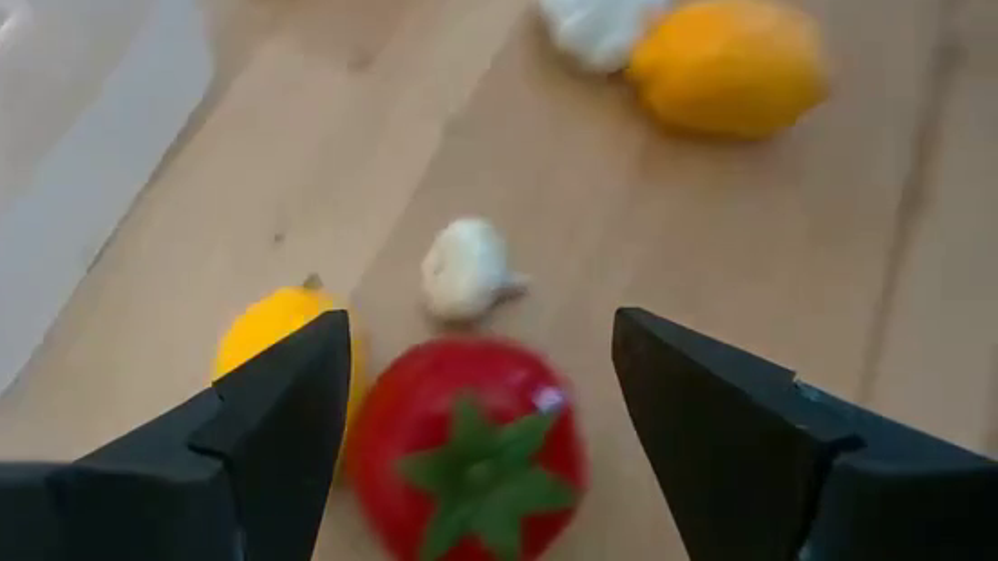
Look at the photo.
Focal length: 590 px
Prompt: Does the garlic bulb need to move down or up in the image so that it reaches the tomato located at [465, 455]?
A) down
B) up
Response: A

Prompt: Is the garlic bulb narrower than 7 cm or not?
A) No
B) Yes
Response: B

